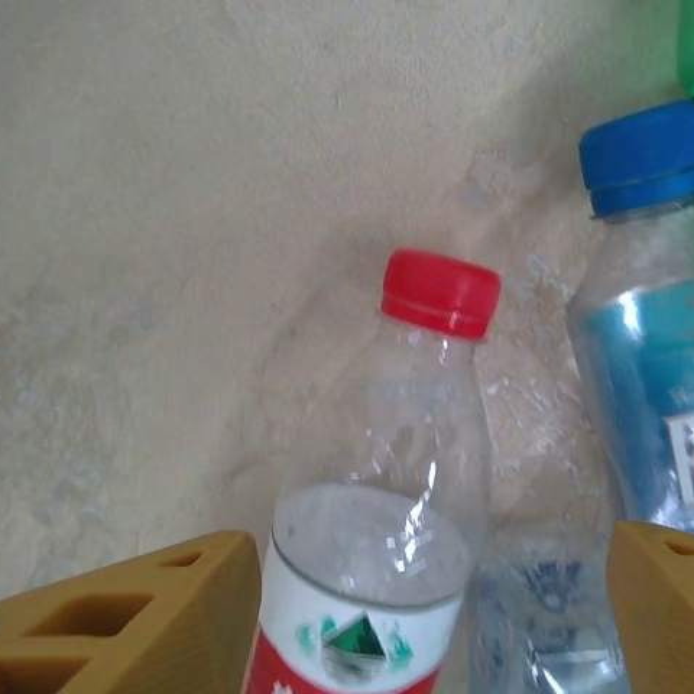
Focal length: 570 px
<question>Gripper's trailing side when heading for the blue-capped bottle near [691, 391], camera view: left or right?</question>
<answer>left</answer>
<question>If the blue-capped bottle near [691, 391] were dragged vertically to the bottom of the photo, would the bottom-right quarter contain it?</question>
<answer>yes</answer>
